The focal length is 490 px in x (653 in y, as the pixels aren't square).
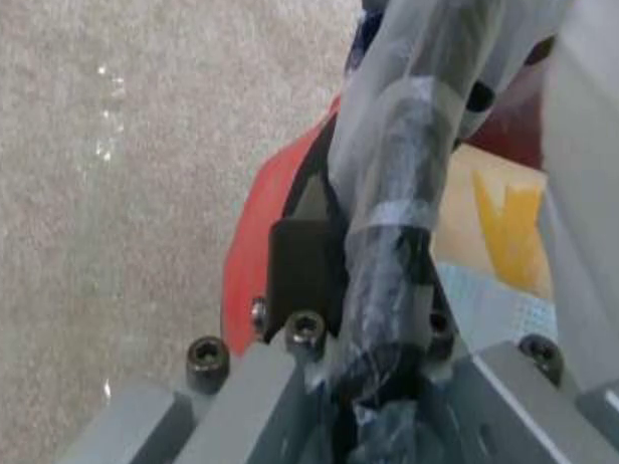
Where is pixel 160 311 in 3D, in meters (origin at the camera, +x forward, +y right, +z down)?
(0.389, -0.119, 0.048)

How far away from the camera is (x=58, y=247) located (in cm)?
37.0

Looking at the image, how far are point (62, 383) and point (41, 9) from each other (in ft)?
0.81

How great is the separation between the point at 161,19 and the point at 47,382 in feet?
0.89

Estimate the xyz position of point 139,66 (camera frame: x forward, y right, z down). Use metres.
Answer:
(0.443, -0.157, -0.114)

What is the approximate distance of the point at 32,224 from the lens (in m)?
0.37

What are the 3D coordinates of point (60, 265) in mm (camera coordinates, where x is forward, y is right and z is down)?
(368, -190, 19)

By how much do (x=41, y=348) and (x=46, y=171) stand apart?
107 millimetres

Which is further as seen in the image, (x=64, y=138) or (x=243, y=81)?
(x=243, y=81)

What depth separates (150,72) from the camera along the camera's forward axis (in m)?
0.45

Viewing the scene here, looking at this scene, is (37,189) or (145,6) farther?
(145,6)

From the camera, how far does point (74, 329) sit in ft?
1.18

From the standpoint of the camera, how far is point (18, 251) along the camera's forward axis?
0.36m

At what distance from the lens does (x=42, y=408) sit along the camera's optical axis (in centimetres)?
33.8

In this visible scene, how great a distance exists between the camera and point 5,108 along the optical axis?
0.38m

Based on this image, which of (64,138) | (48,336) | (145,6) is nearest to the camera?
(48,336)

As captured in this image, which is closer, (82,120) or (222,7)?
(82,120)

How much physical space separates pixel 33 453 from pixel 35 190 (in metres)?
0.15

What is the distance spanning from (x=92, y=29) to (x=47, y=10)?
0.04 m

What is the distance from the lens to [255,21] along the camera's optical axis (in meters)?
0.52

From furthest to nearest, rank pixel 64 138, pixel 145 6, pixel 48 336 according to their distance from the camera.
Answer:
1. pixel 145 6
2. pixel 64 138
3. pixel 48 336

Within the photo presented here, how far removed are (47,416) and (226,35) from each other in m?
0.31

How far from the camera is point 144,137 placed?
42.5cm
